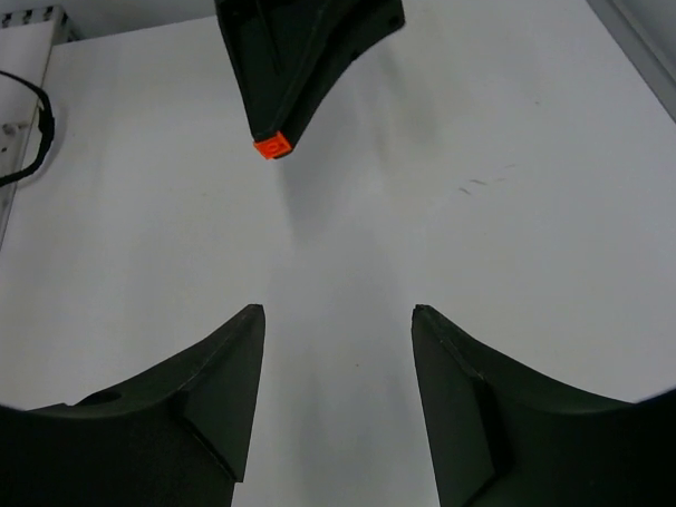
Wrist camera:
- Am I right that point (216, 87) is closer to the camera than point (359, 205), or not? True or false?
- False
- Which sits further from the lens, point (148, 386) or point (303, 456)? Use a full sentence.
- Comparing point (148, 386) and point (303, 456), the more distant object is point (303, 456).
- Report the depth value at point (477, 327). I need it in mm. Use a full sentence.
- In this image, the depth of point (477, 327) is roughly 356 mm.
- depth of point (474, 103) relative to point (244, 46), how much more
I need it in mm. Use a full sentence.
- With point (244, 46) set to zero depth, point (474, 103) sits at 231 mm.
